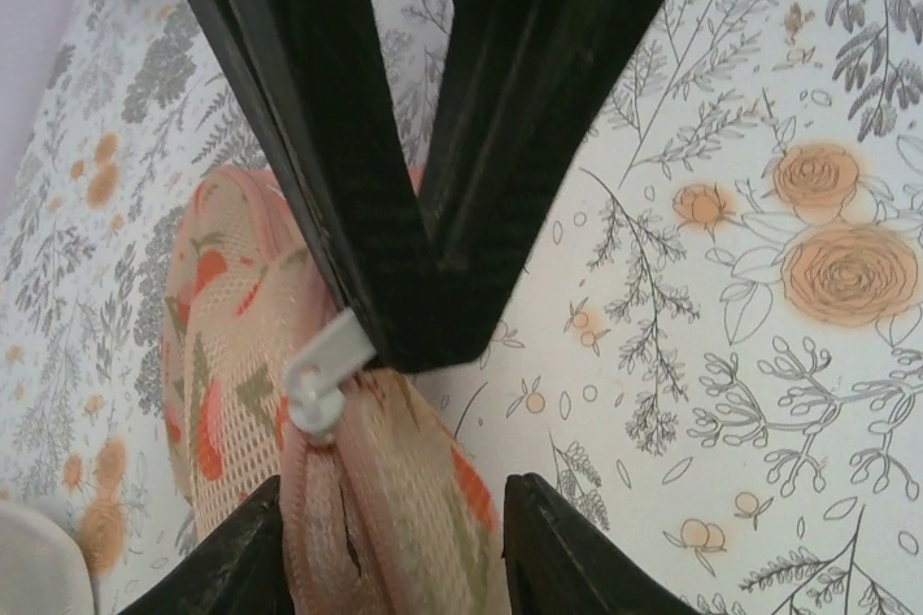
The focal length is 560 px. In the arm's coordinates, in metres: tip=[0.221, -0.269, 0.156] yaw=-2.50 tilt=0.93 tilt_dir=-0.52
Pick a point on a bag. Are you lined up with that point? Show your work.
Bag: pixel (392, 537)
Spot straight below the gripper: (403, 505)
Offset right in the image ≈ 0.006 m
Offset up in the image ≈ -0.006 m
Image right, in the arm's axes = (cos(yaw), sin(yaw)) = (cos(-2.50), sin(-2.50)) = (-0.801, -0.598)
Image up, in the arm's axes = (-sin(yaw), cos(yaw)) = (0.598, -0.801)
Move = offset right · image right + offset up · image up = 0.006 · (-0.801, -0.598) + (-0.006) · (0.598, -0.801) = (-0.008, 0.001) m
Goal = tip + move = (0.221, -0.269) + (-0.008, 0.001) = (0.213, -0.268) m
Length of the move = √((-0.008)² + 0.001²) = 0.008 m
Lined up (within 0.02 m)? 0.008 < 0.02, so yes
